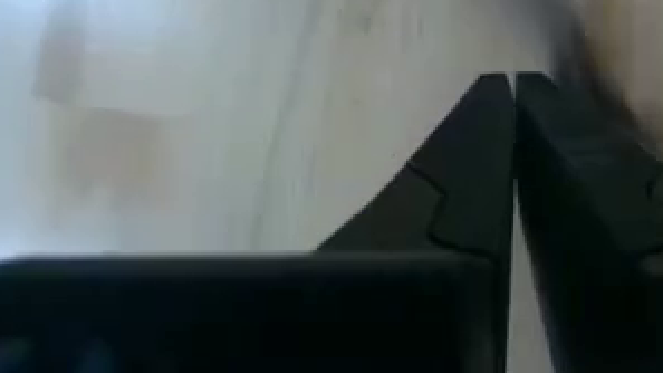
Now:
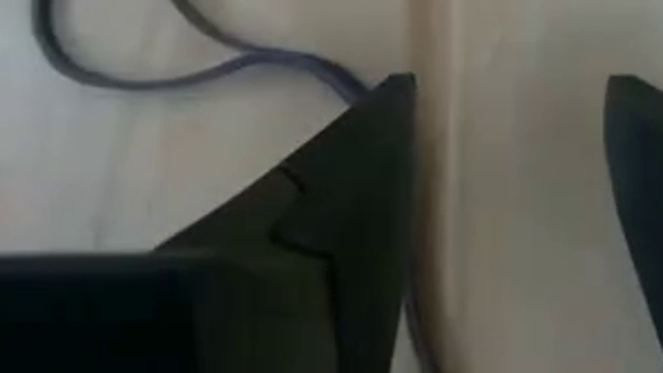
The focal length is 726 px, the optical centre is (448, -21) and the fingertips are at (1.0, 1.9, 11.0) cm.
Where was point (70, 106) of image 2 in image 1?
[244, 61]
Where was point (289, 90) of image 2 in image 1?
[452, 63]
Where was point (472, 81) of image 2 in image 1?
[661, 66]
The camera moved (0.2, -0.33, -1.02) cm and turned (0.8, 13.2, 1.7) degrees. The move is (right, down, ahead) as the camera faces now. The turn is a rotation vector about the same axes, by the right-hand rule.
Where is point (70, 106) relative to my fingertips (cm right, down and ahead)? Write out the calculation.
In image 1: (244, 61)
Lens distortion: small, but the parallax is too slight for a reliable depth
Estimated depth: about 13.1 cm
Right of the camera = (x - centre x) * depth / focal length = (70 - 448) * 13.1 / 726 = -6.8 cm
Down from the camera = (y - centre y) * depth / focal length = (106 - (-21)) * 13.1 / 726 = 2.3 cm
From the fingertips = (right, down, depth) - fingertips = (-6.8, 2.3, 13.1) - (1.0, 1.9, 11.0) = (-7.8, 0.4, 2.1) cm
Between the fingers? no
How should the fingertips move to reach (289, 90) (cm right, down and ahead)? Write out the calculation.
In image 1: (452, 63)
Lens distortion: small
Corrected for the turn = (452, 63) rotated by (-0.8, -13.2, -1.7) degrees = (285, 78)
Shift in y = 78 - 90 = -12 px
Pixels from centre = 78 - (-21) = 99 px
Depth = (focal length * move down - pixels from centre * move ahead) / shift = (726 * (-0.33) - 99 * (-1.02)) / (-12) = (-239.58 - (-100.98)) / (-12) = -138.6 / (-12) = 11.5 cm
Right of the camera = (x - centre x) * depth / focal length = (289 - 448) * 11.5 / 726 = -2.5 cm
Down from the camera = (y - centre y) * depth / focal length = (90 - (-21)) * 11.5 / 726 = 1.8 cm
From the fingertips = (right, down, depth) - fingertips = (-2.5, 1.8, 11.5) - (1.0, 1.9, 11.0) = (-3.5, -0.1, 0.5) cm
Between the fingers? maybe
